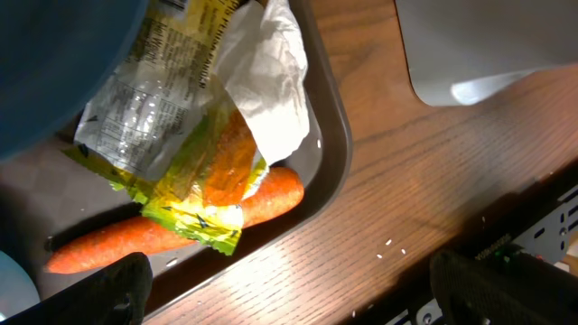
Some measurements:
1. How far ahead of the fingertips is the brown serving tray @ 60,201, measured along the gripper's pointing direction in cm? A rough figure will do.
~5 cm
2. How far should the end effector advance along its axis to be level with the carrot @ 135,235 in cm? A rough figure will do.
~4 cm
3. Q: lateral offset of the carrot @ 135,235 from the end effector's fingertips. Give it in cm. A rough figure will do.
8 cm to the left
4. Figure out whether the brown serving tray lies left or right of the hand.
left
